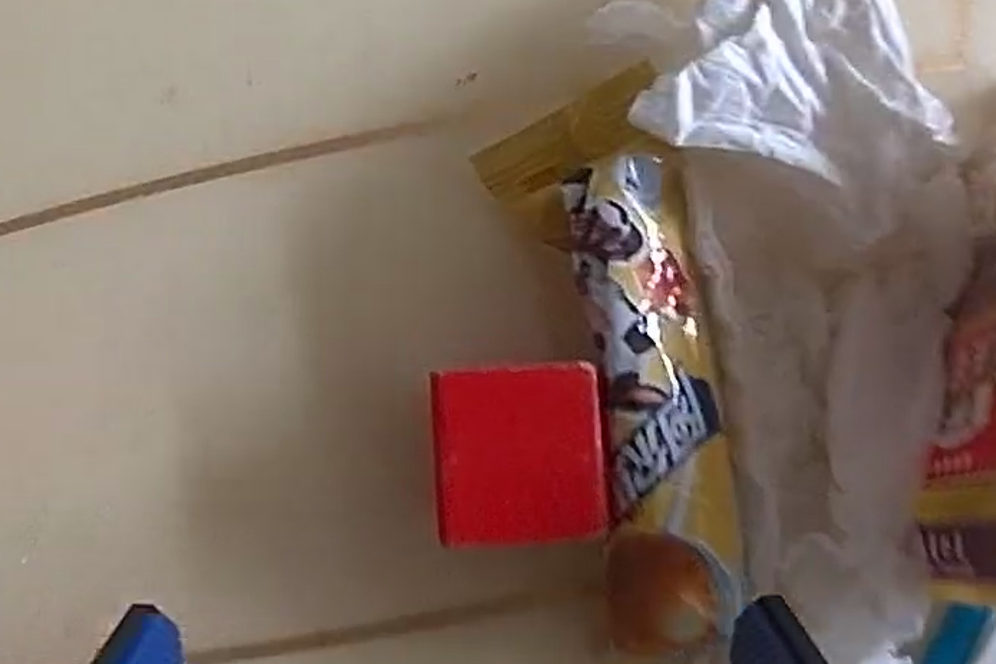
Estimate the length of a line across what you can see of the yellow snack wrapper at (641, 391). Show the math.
True span ≈ 10.0 cm
Edges: (560, 110), (712, 638)
Span in the image = sqrt((712 - 560)^2 + (638 - 110)^2) = 549 px
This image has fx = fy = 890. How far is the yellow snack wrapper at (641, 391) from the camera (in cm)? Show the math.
Depth = focal length * true span / span in the image = 890 * 10.0 / 549 = 16.2 cm
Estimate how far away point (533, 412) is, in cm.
14.8
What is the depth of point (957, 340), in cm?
15.6
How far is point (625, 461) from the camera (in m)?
0.149
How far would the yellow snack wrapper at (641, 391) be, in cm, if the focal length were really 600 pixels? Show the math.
Depth = focal length * true span / span in the image = 600 * 10.0 / 549 = 10.9 cm
